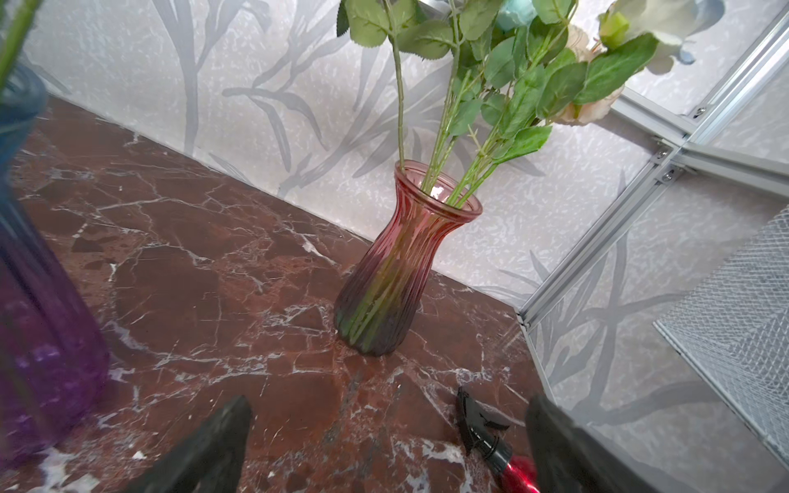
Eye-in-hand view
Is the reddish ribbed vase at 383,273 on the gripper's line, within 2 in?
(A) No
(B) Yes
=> A
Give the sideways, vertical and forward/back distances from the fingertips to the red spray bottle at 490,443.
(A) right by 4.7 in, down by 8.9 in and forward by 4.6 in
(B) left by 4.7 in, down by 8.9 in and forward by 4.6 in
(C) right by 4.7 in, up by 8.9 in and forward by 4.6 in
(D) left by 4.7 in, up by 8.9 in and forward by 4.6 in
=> A
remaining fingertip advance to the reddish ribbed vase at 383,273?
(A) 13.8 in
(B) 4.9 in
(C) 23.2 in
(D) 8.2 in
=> D
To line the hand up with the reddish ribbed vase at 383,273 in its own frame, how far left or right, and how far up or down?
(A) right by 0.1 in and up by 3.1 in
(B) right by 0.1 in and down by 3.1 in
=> B
